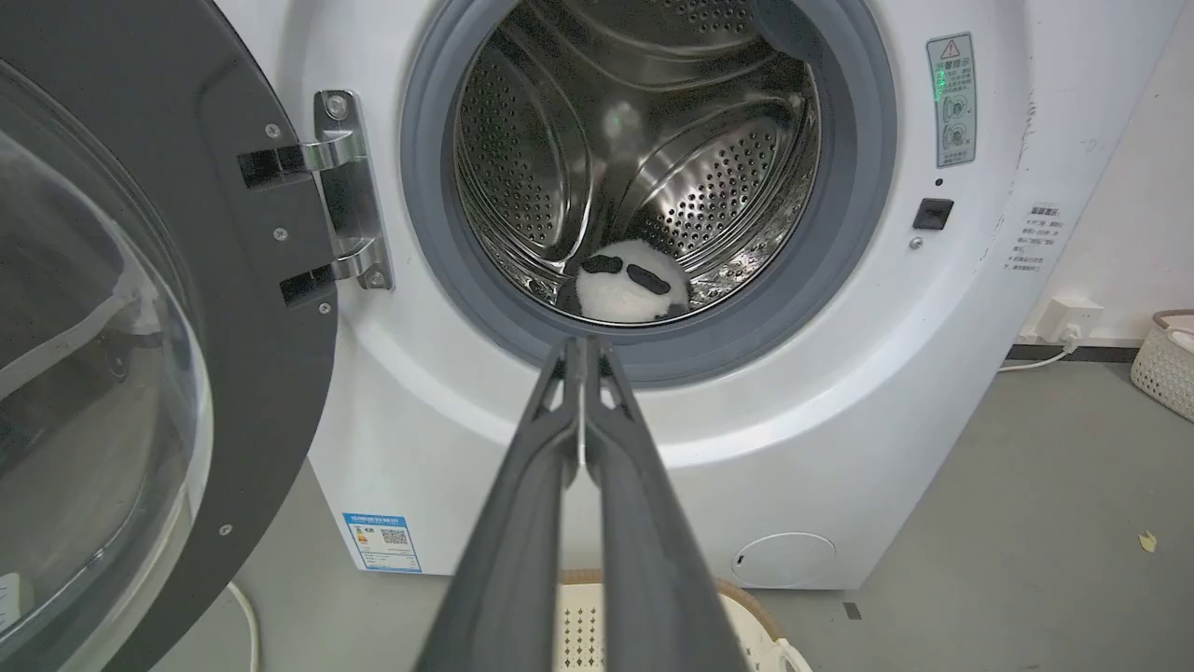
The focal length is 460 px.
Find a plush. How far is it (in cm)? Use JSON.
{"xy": [631, 289], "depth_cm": 52.6}
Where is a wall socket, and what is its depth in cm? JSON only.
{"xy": [1062, 318], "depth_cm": 91.3}
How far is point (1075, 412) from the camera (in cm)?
83.6
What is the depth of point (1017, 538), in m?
0.62
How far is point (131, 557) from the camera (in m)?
0.21
